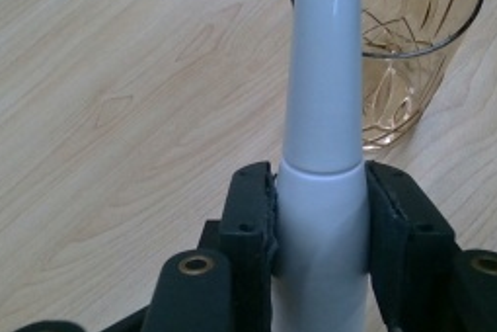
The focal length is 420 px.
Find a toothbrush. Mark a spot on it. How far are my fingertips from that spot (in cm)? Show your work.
Where the fingertips would meet: pixel (311, 202), depth ~ 11.4 cm
Toothbrush: pixel (318, 284), depth ~ 9.6 cm
Ahead = object depth - fingertip depth = 9.6 - 11.4 = -1.8 cm
Right of the fingertips ~ 0.0 cm
Down from the fingertips ~ 1.8 cm
Straight-line distance = sqrt(ahead**2 + right**2 + down**2) = sqrt((-1.8)**2 + 0.0**2 + 1.8**2) = 2.5 cm
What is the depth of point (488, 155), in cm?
24.2
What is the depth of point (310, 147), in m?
0.087
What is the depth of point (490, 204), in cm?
23.4
